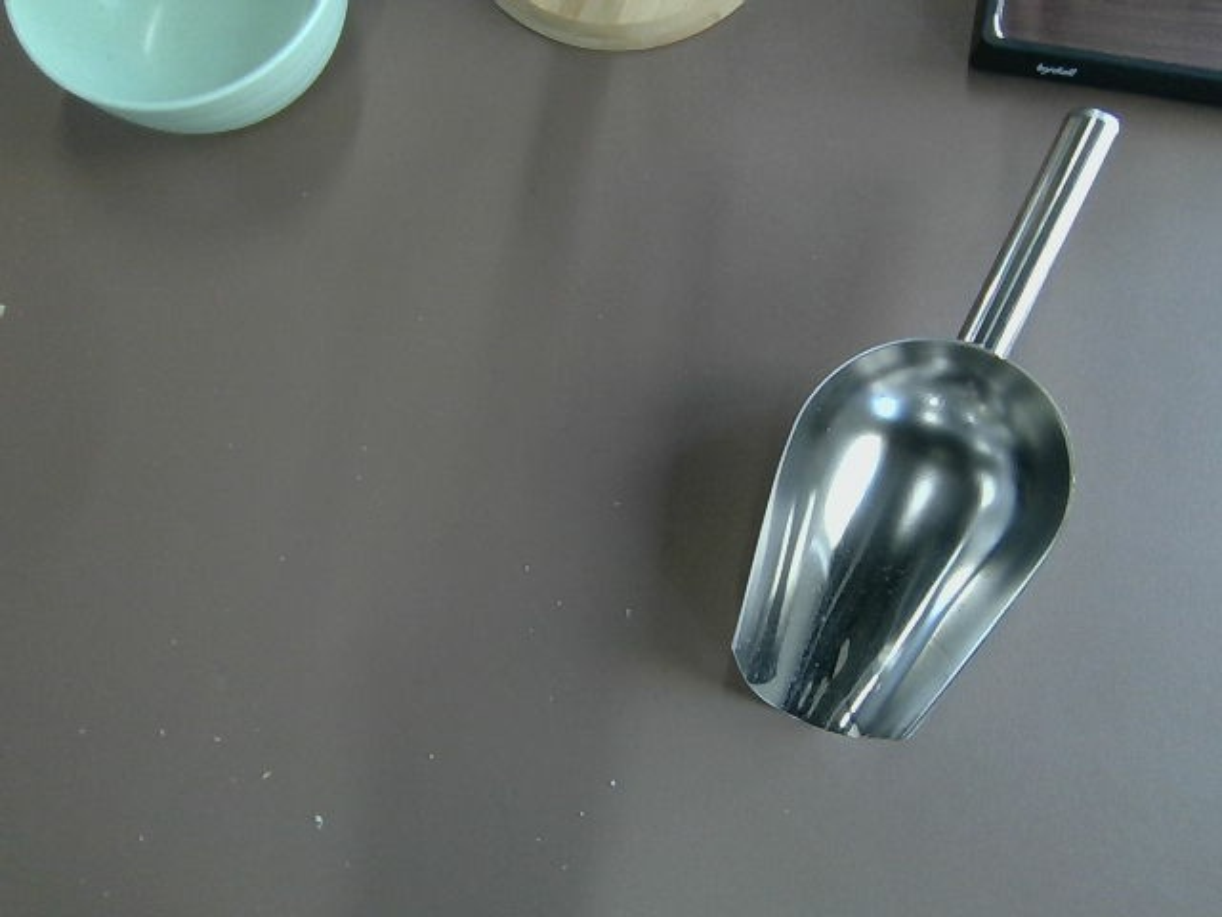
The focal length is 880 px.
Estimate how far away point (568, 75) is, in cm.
38.3
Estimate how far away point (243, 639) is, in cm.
34.9
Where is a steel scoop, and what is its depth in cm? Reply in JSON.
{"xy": [907, 543], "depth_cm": 32.4}
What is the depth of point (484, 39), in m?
0.388
